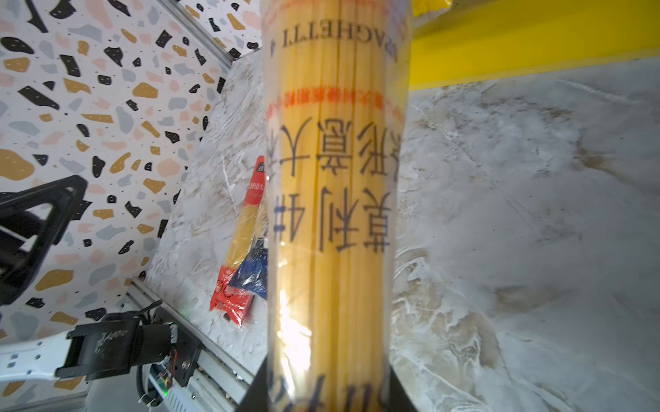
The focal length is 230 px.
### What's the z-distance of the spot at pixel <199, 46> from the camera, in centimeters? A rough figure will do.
77 centimeters

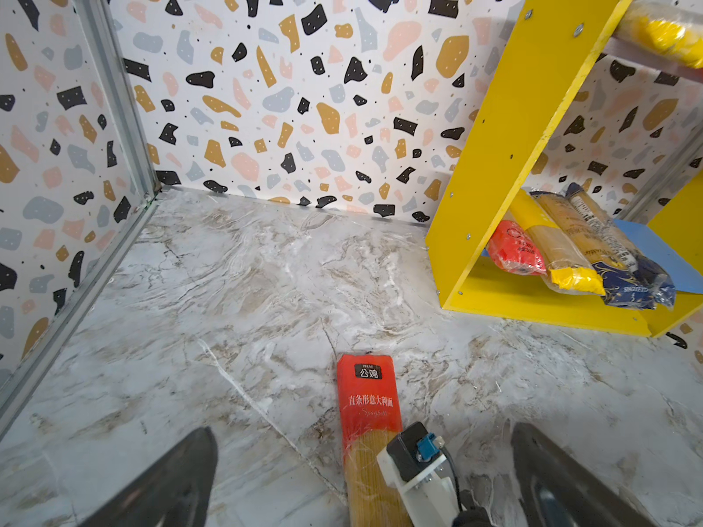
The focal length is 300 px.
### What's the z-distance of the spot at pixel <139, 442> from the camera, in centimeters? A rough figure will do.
33 centimeters

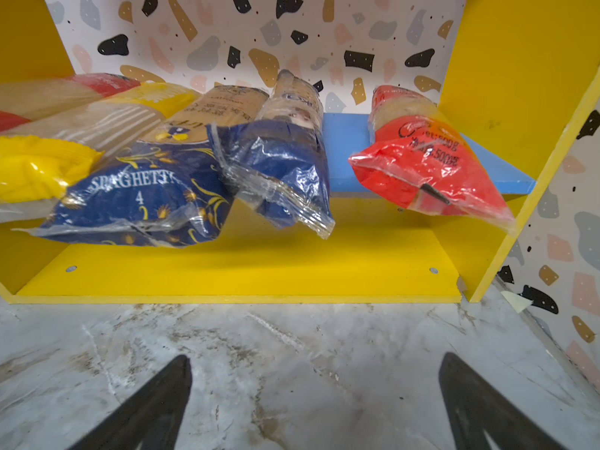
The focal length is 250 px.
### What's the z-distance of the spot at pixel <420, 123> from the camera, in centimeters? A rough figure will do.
15 centimeters

